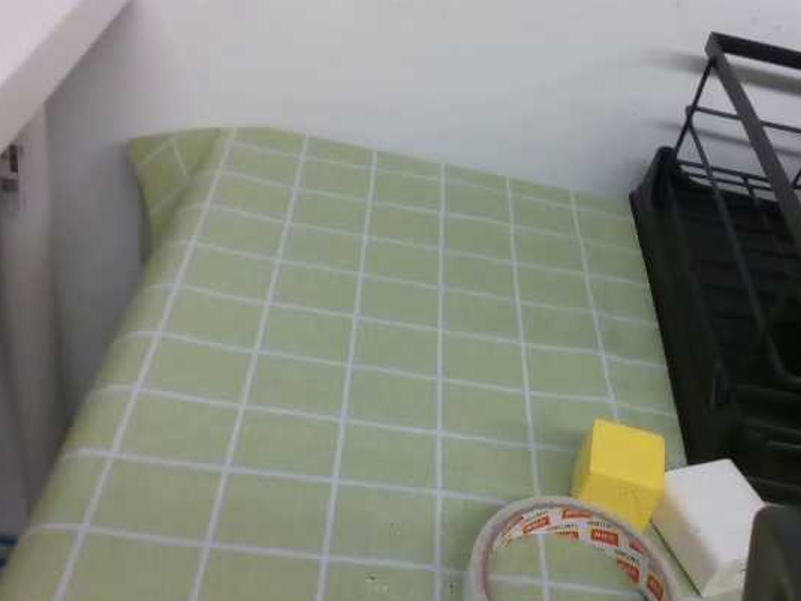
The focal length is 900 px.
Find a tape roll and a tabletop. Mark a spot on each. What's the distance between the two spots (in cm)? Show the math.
Tape roll: pixel (575, 586), depth ≈ 40.5 cm
Tabletop: pixel (324, 376), depth ≈ 46.9 cm
Difference in the image plane ≈ 15.3 cm
Depth difference = 46.9 - 40.5 = 6.4 cm
Straight-line distance = sqrt(difference in the image plane^2 + depth difference^2) = sqrt(15.3^2 + 6.4^2) = 16.6 cm
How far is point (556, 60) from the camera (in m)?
0.66
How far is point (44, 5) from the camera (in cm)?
52.8
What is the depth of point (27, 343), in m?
0.69
